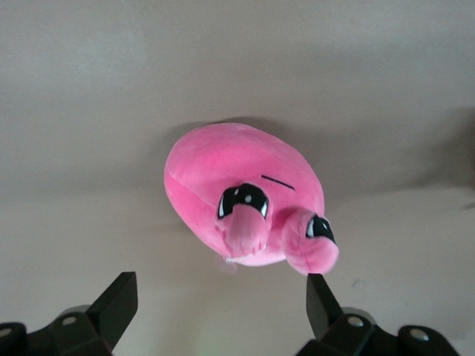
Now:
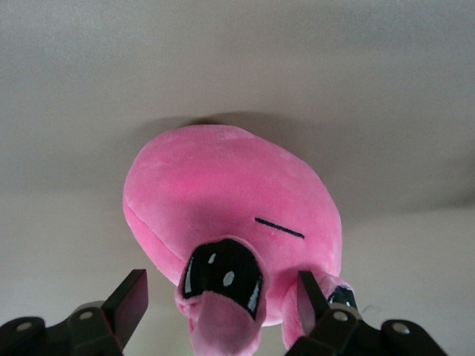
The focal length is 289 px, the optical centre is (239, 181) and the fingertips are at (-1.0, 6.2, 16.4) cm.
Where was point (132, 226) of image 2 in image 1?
[173, 194]
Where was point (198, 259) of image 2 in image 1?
[227, 194]
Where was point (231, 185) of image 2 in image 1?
[245, 155]
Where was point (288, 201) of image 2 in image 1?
[282, 166]
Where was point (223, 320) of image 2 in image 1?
[247, 217]
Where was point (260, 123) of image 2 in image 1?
[260, 124]
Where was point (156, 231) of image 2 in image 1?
[194, 190]
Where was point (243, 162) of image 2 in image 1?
[251, 142]
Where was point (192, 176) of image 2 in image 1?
[218, 151]
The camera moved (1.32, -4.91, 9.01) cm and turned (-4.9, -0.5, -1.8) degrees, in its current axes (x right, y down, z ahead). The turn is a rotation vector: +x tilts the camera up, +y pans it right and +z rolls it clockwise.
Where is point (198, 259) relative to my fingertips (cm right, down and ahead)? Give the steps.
Same point in image 1: (227, 194)
Lens distortion: small
With the camera's turn undone = (227, 194) rotated by (4.9, 0.5, 1.8) degrees = (230, 169)
Shift in y = 169 − 259 = -90 px
Pixels from centre = 169 − 181 = -12 px
Depth = (focal length × move down − pixels from centre × move ahead) ÷ shift = (289 × (-4.91) − (-12) × 9.01) ÷ (-90) = (-1418.99 − (-108.12)) ÷ (-90) = -1310.87 ÷ (-90) = 14.6 cm
Right of the camera = (x − centre x) × depth ÷ focal length = (198 − 239) × 14.6 ÷ 289 = -2.1 cm
Down from the camera = (y − centre y) × depth ÷ focal length = (259 − 181) × 14.6 ÷ 289 = 3.9 cm
Offset = (right, down, depth) − fingertips = (-2.1, 3.9, 14.6) − (-1.0, 6.2, 16.4) = (-1.1, -2.3, -1.8) cm
Would the fingertips close on that exact spot? no
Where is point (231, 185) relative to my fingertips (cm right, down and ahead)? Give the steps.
Same point in image 1: (245, 155)
Lens distortion: small
With the camera's turn undone = (245, 155) rotated by (4.9, 0.5, 1.8) degrees = (249, 130)
Shift in y = 130 − 185 = -55 px
Pixels from centre = 130 − 181 = -51 px
Depth = (focal length × move down − pixels from centre × move ahead) ÷ shift = (289 × (-4.91) − (-51) × 9.01) ÷ (-55) = (-1418.99 − (-459.51)) ÷ (-55) = -959.48 ÷ (-55) = 17.4 cm
Right of the camera = (x − centre x) × depth ÷ focal length = (231 − 239) × 17.4 ÷ 289 = -0.5 cm
Down from the camera = (y − centre y) × depth ÷ focal length = (185 − 181) × 17.4 ÷ 289 = 0.2 cm
Offset = (right, down, depth) − fingertips = (-0.5, 0.2, 17.4) − (-1.0, 6.2, 16.4) = (0.5, -6.0, 1.0) cm
Would the fingertips close on that exact spot? no
